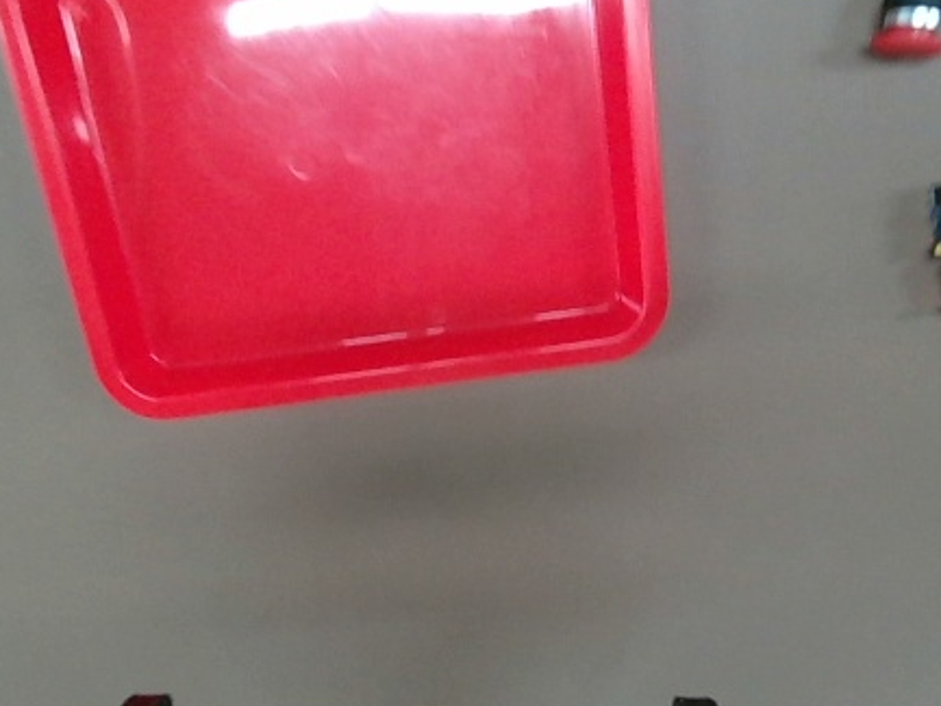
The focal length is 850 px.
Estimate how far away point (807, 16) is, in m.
0.46
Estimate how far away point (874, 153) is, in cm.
48.2
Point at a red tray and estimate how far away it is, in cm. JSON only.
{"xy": [337, 116], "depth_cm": 46.6}
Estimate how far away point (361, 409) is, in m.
0.52
